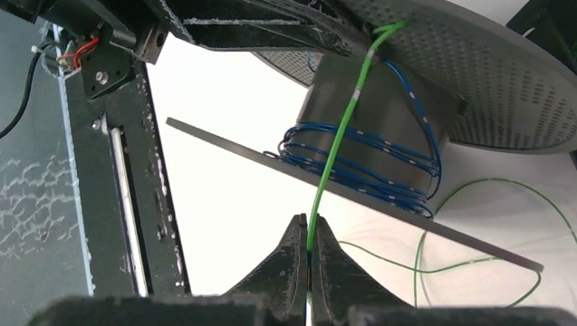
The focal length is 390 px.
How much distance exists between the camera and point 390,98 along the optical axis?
16.5 cm

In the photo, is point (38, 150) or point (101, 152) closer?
point (101, 152)

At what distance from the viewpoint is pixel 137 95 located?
43.7 cm

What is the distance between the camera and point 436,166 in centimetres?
17.1

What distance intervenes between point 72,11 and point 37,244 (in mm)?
269

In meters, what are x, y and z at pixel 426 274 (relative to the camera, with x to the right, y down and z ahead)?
(0.102, 0.083, 0.280)

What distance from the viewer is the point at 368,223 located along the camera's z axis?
1.001 feet

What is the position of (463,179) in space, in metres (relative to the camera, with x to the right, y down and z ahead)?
(0.129, 0.012, 0.279)

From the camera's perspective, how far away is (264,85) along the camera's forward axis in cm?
36.9

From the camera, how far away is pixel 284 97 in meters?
0.36

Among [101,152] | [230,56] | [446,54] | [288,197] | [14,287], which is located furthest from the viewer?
[14,287]

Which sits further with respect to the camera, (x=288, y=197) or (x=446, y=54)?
(x=288, y=197)

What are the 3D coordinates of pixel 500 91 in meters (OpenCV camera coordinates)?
(0.088, -0.030, 0.158)

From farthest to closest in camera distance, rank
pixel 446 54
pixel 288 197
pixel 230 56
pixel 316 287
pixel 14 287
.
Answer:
pixel 14 287, pixel 230 56, pixel 288 197, pixel 446 54, pixel 316 287

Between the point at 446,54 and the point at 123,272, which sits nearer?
the point at 446,54

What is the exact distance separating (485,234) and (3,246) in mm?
550

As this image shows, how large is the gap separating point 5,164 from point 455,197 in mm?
544

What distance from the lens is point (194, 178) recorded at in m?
0.39

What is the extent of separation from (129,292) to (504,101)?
0.38 meters

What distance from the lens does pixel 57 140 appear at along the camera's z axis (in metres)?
0.48

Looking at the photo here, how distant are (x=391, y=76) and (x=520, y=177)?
0.16 metres

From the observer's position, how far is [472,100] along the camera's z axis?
0.574 feet

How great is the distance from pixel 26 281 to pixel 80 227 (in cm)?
10.7
